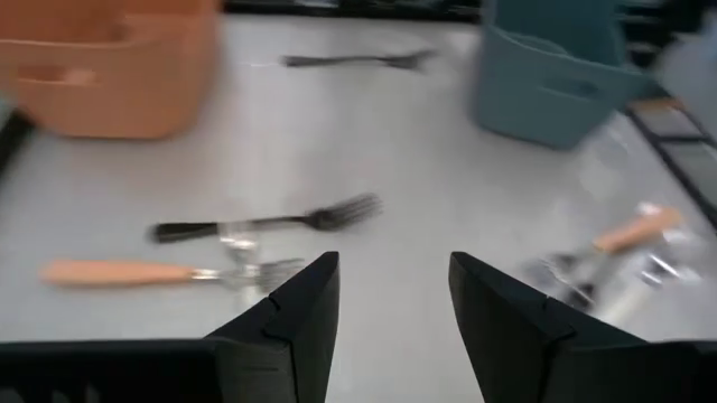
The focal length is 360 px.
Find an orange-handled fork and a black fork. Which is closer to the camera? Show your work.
Orange-handled fork: pixel (169, 272), depth ~ 30.2 cm
Black fork: pixel (270, 222), depth ~ 35.1 cm
Compare the depths: 30.2 < 35.1
Closer to the camera: orange-handled fork
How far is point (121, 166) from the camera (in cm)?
37.1
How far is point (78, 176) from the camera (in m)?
0.358
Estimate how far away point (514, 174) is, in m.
0.435
